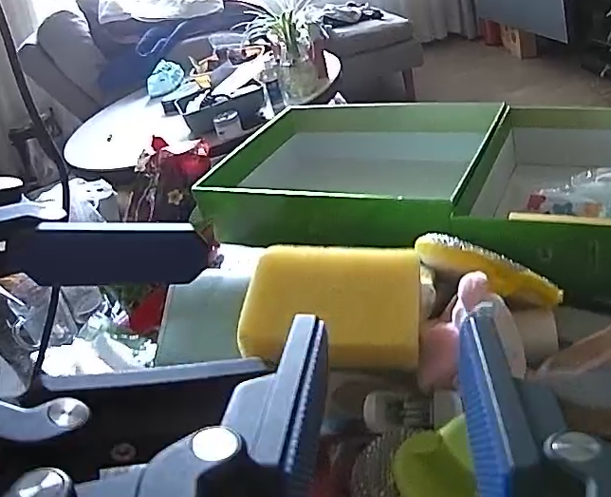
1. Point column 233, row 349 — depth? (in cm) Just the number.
33.9
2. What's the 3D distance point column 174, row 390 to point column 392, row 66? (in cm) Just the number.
217.4
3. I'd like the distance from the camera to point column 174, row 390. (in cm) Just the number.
11.3
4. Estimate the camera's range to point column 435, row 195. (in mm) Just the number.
590
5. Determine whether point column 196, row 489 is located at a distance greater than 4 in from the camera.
No.
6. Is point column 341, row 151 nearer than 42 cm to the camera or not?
No.
